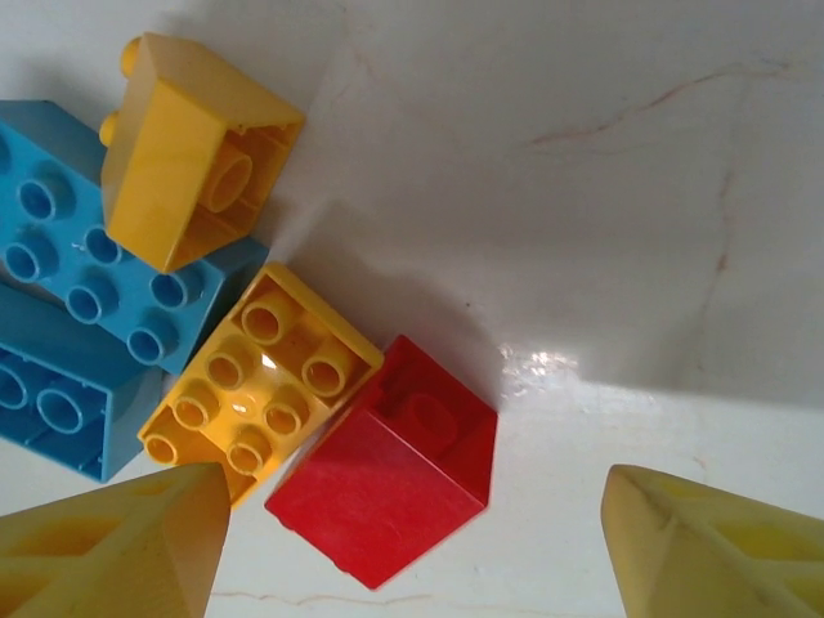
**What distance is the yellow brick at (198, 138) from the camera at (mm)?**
The camera is 80 millimeters from the yellow brick at (198, 138).

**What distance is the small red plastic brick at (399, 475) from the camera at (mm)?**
The camera is 96 millimeters from the small red plastic brick at (399, 475).

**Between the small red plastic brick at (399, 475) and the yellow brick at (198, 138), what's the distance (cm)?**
Looks like 6.9 centimeters.

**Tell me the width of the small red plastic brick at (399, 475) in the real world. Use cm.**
I'd say 3.1 centimeters.

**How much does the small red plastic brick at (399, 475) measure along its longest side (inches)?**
1.9 inches end to end.

